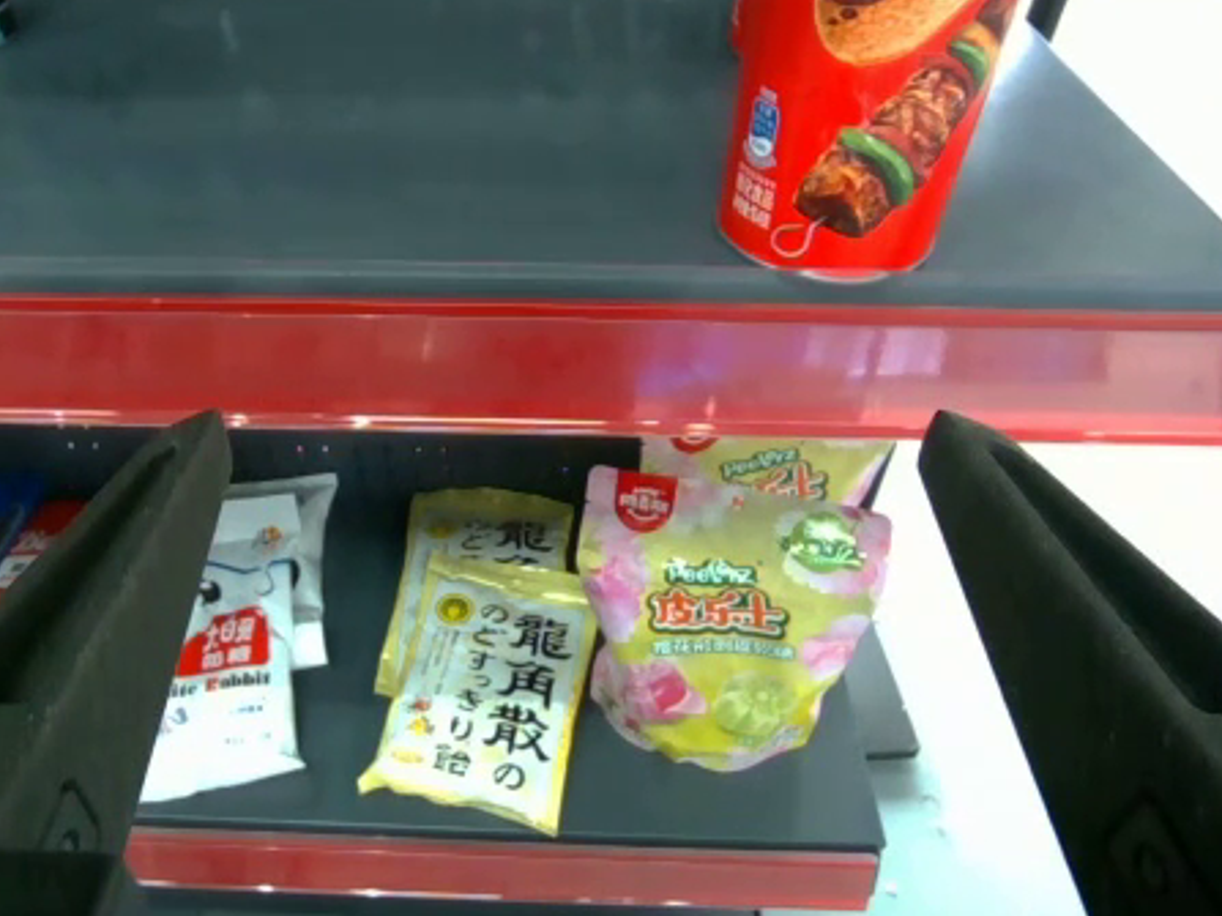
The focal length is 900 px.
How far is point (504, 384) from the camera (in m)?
0.27
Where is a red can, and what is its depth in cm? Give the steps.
Position in the image: (870, 53)
Endpoints: (737, 111), (971, 133)
Apparent size = √((971 − 737)² + (133 − 111)²) = 235 px
Actual size ≈ 6.1 cm
Distance = focal length × actual size / apparent size = 900 × 6.1 / 235 = 23.4 cm
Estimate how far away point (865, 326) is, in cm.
26.1
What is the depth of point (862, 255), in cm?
25.4
